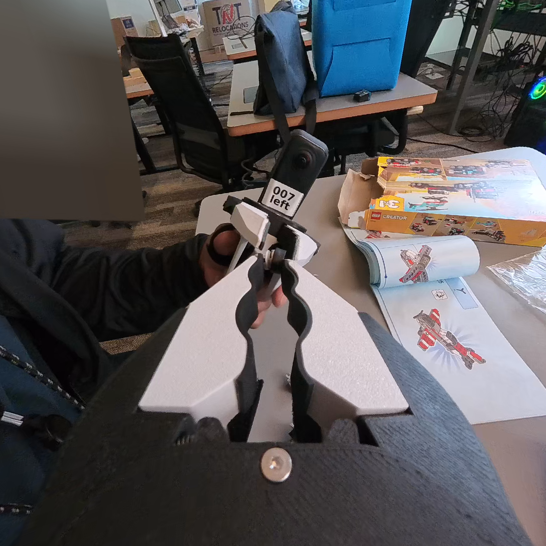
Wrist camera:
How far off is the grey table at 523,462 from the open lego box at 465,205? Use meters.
0.346 meters
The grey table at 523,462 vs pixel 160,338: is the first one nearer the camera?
No
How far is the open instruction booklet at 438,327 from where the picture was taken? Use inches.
13.0 inches
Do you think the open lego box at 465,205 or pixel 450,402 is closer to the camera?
Pixel 450,402
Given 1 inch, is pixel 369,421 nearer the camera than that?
No
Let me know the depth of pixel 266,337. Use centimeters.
35.5 centimeters
